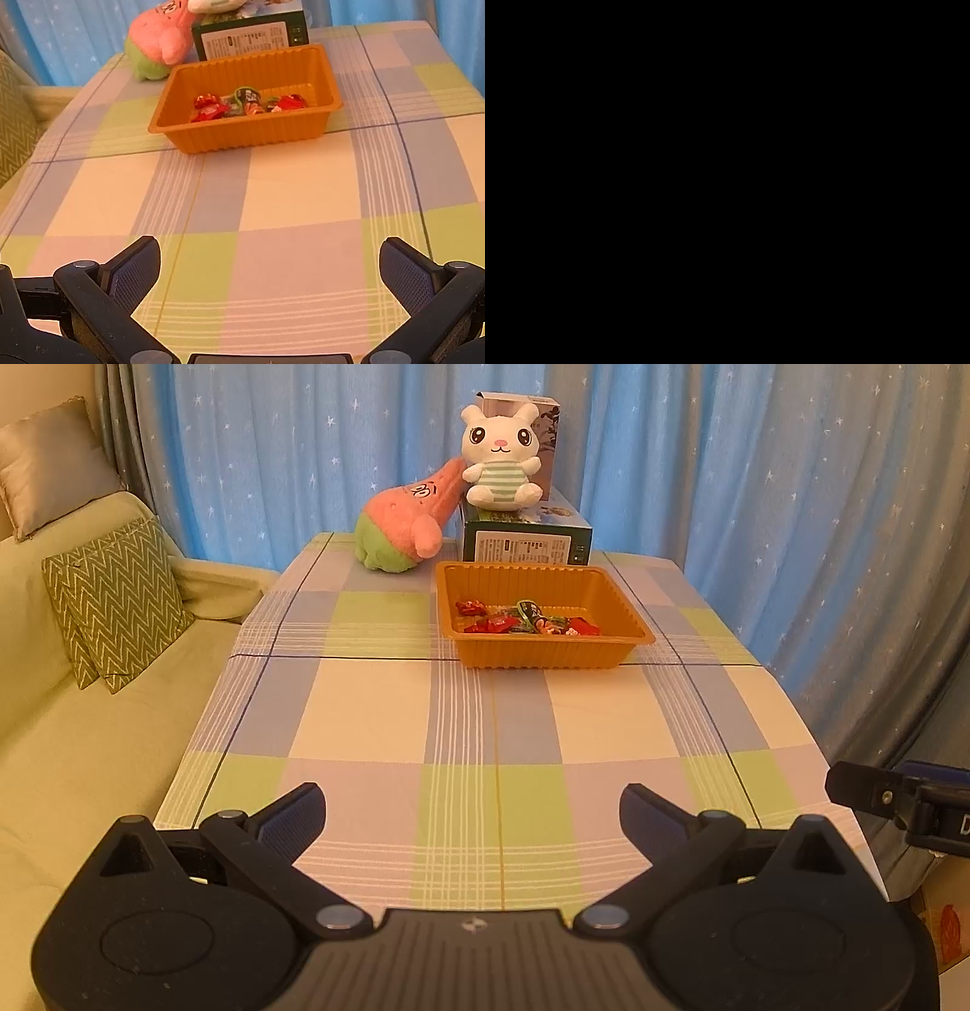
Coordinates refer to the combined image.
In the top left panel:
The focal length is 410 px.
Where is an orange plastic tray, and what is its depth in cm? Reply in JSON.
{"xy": [250, 131], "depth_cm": 57.5}
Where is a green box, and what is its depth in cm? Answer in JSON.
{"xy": [251, 35], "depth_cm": 71.3}
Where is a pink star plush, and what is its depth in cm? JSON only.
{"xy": [158, 38], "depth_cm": 78.4}
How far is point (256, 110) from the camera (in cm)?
61.7
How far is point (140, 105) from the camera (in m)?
0.774
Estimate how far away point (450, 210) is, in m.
0.452
